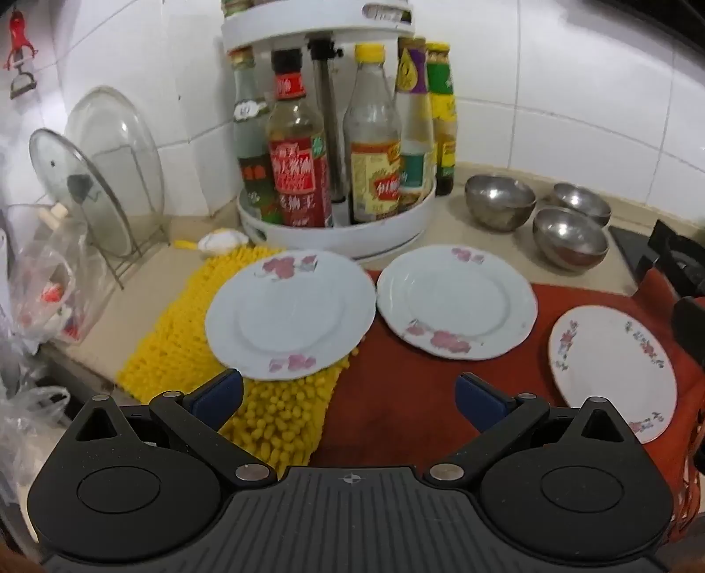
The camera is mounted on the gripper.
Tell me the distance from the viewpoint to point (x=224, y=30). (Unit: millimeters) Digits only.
265
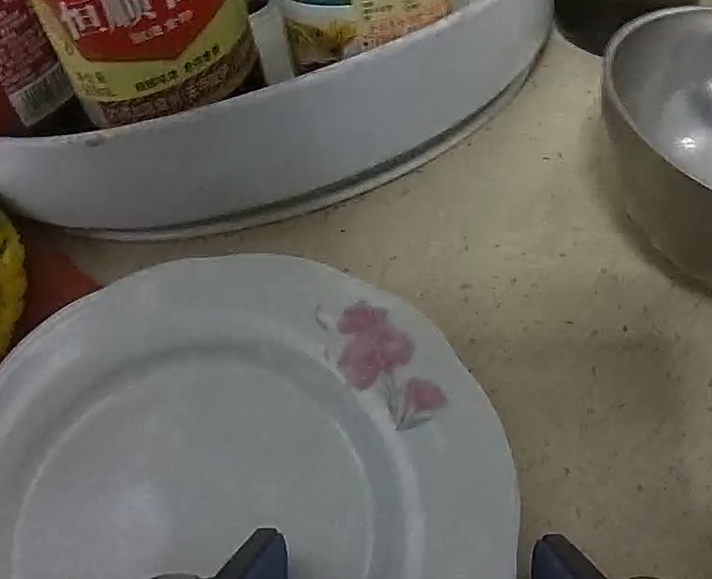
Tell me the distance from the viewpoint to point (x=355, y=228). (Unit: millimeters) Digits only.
240
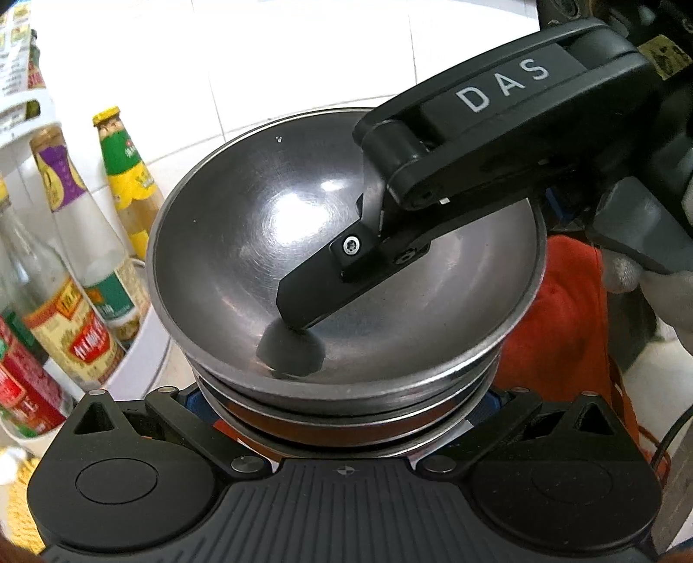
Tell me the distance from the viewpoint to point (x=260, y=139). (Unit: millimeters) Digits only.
130
